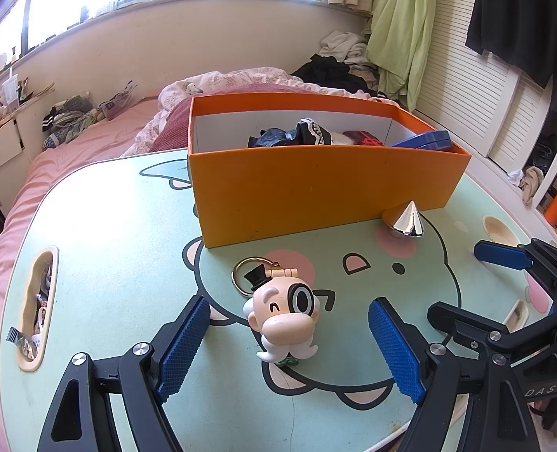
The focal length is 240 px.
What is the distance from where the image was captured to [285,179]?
5.03 inches

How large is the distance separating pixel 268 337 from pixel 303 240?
3.42 inches

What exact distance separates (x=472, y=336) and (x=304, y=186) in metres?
0.127

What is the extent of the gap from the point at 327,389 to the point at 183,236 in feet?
0.429

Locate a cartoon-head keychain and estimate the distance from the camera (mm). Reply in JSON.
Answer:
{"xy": [285, 315], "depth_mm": 86}

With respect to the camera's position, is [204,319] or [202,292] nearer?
[204,319]

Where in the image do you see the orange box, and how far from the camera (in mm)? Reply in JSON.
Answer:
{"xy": [320, 186], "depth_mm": 139}

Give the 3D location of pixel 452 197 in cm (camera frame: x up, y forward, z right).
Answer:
(3.7, 22.9, 20.6)

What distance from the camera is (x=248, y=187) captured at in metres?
0.124

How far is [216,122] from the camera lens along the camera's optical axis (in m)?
0.202

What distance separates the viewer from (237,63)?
1.055 m

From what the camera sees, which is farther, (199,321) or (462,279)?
(462,279)

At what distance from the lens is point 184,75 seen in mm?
998

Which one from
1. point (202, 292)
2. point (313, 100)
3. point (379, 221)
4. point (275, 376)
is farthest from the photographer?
point (313, 100)

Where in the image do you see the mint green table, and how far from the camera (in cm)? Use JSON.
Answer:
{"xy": [103, 249], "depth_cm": 14.2}

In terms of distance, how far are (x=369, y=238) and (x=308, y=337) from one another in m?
0.104

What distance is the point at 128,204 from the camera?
0.588ft

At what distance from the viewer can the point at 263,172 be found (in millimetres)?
120

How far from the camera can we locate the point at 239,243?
15.5cm

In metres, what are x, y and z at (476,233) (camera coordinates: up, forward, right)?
(-0.005, 0.183, 0.202)
